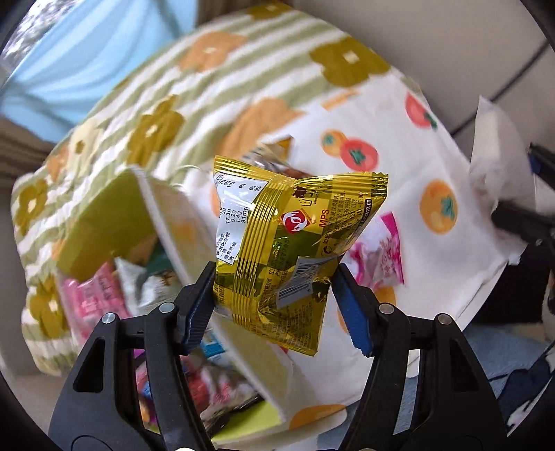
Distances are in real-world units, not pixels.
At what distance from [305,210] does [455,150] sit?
0.33 metres

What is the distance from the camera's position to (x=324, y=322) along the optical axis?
26.3 centimetres

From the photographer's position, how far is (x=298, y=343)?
101mm

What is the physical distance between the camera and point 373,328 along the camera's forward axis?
0.217ft

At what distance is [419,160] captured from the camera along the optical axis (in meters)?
0.29

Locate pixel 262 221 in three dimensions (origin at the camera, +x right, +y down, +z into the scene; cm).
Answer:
(-0.6, 0.4, 9.1)

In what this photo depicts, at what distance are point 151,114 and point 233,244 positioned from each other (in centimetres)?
75.4

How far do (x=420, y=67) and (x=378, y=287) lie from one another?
82.7 centimetres

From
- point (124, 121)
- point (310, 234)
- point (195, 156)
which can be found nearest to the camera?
point (310, 234)

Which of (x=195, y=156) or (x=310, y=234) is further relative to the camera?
(x=195, y=156)

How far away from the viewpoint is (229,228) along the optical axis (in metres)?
0.10

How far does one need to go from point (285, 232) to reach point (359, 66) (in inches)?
27.77

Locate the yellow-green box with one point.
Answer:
(114, 222)

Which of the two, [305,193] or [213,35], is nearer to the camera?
[305,193]

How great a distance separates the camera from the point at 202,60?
632mm

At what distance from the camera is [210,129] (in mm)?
539

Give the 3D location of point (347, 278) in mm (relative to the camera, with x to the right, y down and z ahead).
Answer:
(34, 31, 95)

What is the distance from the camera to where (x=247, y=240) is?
0.09 metres

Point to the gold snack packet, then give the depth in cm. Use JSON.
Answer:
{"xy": [291, 239], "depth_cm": 8.7}
